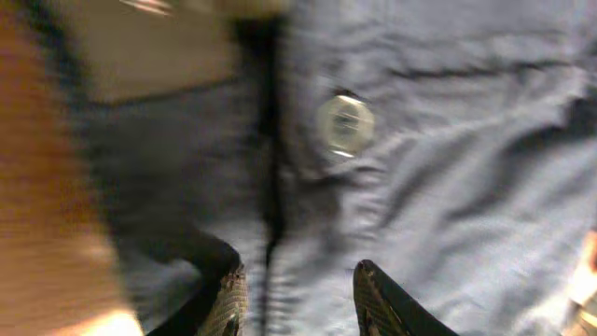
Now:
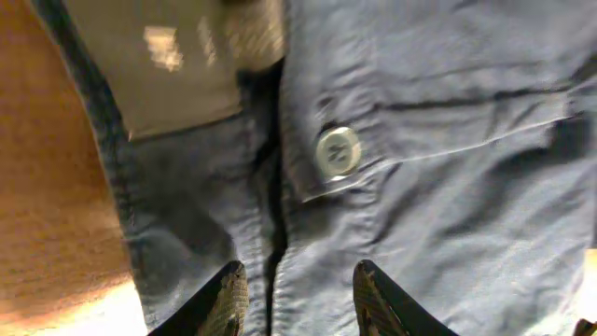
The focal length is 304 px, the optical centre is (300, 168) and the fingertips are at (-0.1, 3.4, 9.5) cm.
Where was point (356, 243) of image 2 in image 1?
[361, 226]
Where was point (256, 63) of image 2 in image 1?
[251, 8]
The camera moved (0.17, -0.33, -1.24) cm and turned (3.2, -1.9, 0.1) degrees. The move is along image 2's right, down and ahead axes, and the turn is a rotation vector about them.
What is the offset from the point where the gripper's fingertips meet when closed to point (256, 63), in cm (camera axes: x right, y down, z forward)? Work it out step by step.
Match in image 1: (251, 8)
Lens distortion: small
With the camera's turn undone = (251, 8) rotated by (-3.2, 1.9, -0.1) degrees = (262, 30)
Shift in y = 30 − 63 = -33 px
Pixels from centre = 30 − 168 = -138 px
Depth = (focal length × move down − pixels from centre × move ahead) / shift = (304 × (-0.33) − (-138) × (-1.24)) / (-33) = (-100.32 − 171.12) / (-33) = -271.44 / (-33) = 8.2 cm
Right of the camera = (x − centre x) × depth / focal length = (256 − 300) × 8.2 / 304 = -1.2 cm
Down from the camera = (y − centre y) × depth / focal length = (63 − 168) × 8.2 / 304 = -2.8 cm
From the fingertips = (right, down, depth) − fingertips = (-1.2, -2.8, 8.2) − (-0.1, 3.4, 9.5) = (-1.1, -6.2, -1.3) cm
Would closing now pinch that exact spot? no
